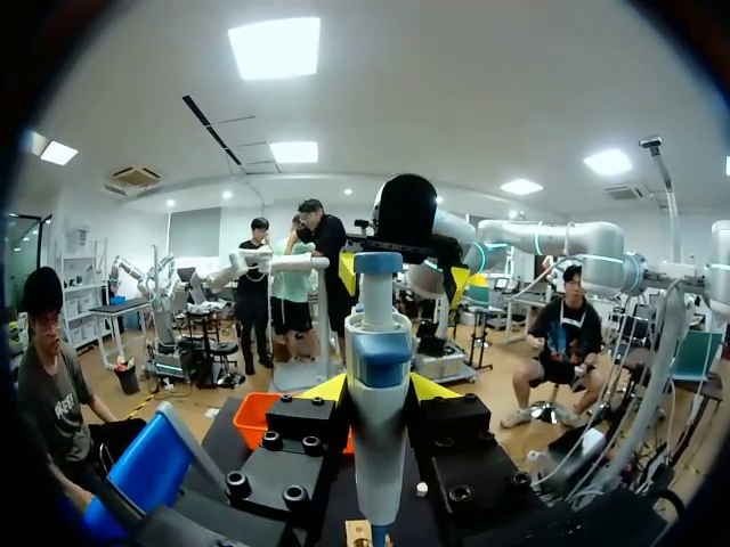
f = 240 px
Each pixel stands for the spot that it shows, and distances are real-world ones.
The Euclidean distance from point x=501, y=326 to point x=305, y=122 measures 4.63 meters.
The depth of point x=501, y=326 is 4.26 meters.
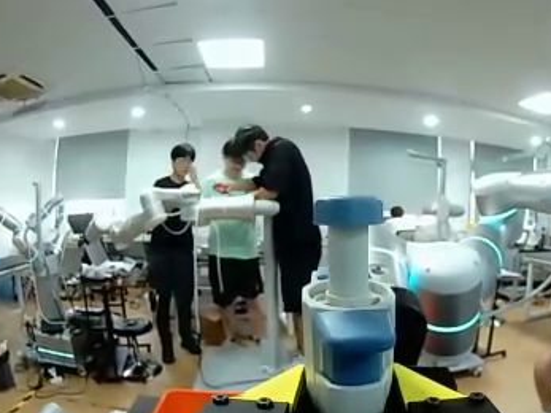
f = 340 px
The Euclidean distance from point x=458, y=96 to point x=445, y=148 measures 2.12 meters.
The depth of point x=445, y=148 is 5.56 meters.
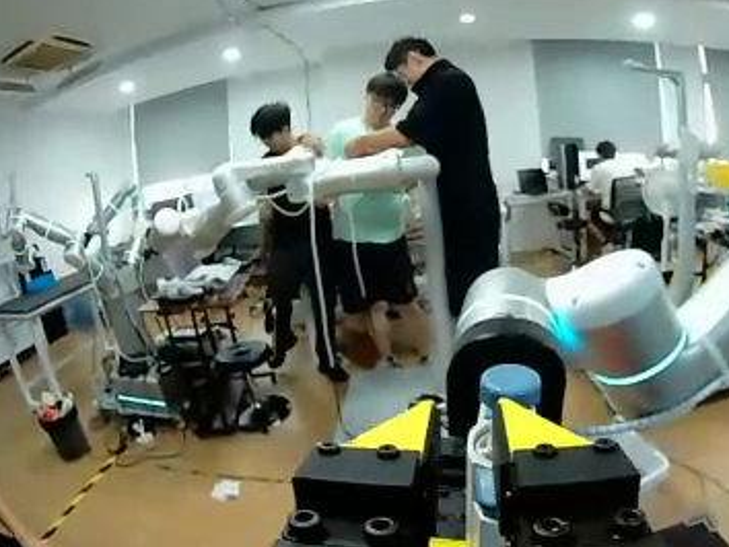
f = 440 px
The Euclidean distance from point x=643, y=132 to point x=270, y=500 measures 5.41 meters.
The depth of point x=204, y=356 is 2.23 meters.
